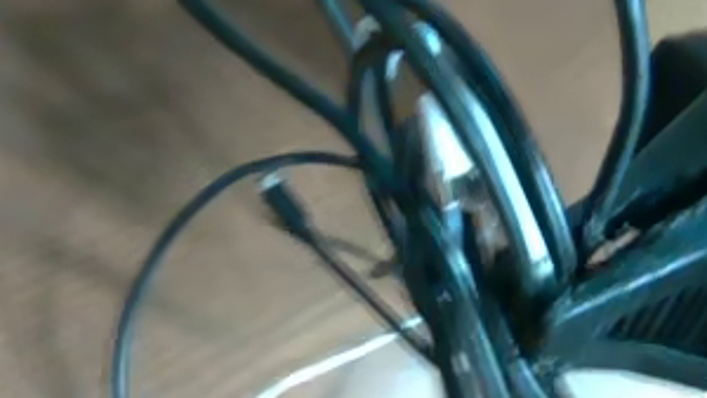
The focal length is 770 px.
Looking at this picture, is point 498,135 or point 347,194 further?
point 347,194

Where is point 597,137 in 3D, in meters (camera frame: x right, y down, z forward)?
(0.227, -0.057, 0.722)

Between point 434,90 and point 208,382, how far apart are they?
0.212 metres

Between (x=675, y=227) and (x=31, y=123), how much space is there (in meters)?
0.221

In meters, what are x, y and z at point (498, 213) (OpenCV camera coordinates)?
(0.027, 0.003, 0.143)

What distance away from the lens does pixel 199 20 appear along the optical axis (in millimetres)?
338

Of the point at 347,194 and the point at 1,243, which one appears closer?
the point at 1,243

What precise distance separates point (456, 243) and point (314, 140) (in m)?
0.257

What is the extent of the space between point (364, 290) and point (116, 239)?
14.8cm

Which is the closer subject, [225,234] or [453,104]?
[453,104]

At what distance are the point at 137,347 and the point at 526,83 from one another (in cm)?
43.2

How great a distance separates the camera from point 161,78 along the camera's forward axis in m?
0.327

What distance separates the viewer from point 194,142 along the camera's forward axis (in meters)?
0.335

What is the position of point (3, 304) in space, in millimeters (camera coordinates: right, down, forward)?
(-117, 35, 252)

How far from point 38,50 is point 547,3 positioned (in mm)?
530

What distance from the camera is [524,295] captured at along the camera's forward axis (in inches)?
5.77

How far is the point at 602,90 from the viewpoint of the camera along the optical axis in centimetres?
76.6

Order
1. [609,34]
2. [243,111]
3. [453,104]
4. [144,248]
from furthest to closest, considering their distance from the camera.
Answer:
[609,34], [243,111], [144,248], [453,104]

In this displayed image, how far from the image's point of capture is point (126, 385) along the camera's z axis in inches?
11.05

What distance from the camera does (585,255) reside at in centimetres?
15.3

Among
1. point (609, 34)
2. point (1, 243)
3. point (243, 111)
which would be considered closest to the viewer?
point (1, 243)

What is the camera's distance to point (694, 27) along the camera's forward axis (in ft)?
2.804

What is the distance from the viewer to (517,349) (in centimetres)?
15.1
